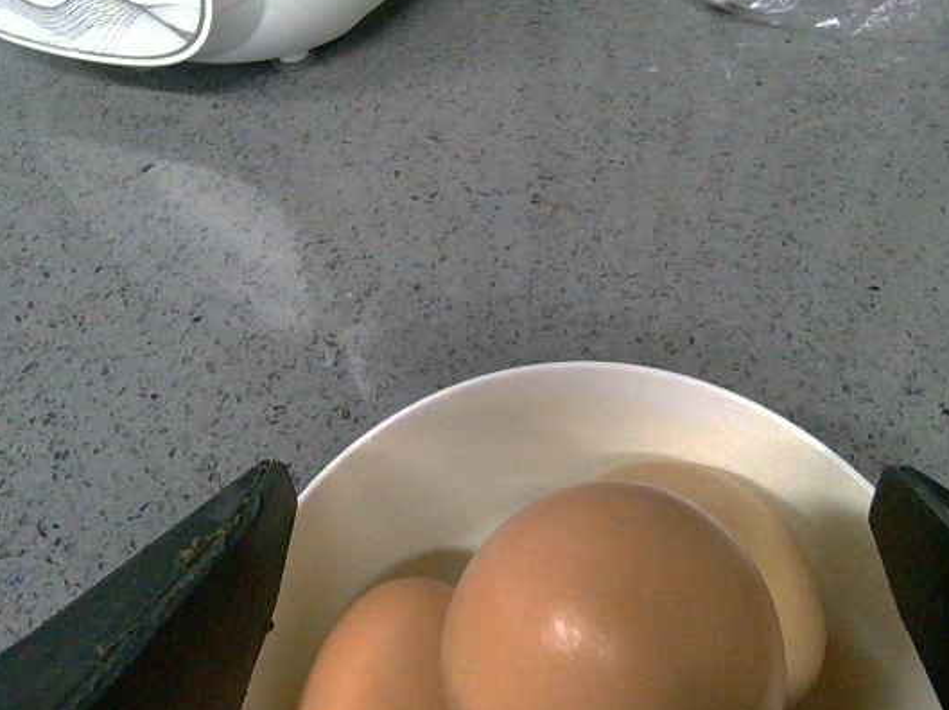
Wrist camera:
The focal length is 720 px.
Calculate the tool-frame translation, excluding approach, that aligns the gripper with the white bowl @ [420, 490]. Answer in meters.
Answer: left by 0.025 meters / down by 0.026 meters
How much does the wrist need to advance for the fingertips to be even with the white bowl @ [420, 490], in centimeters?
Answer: 2.7 centimeters
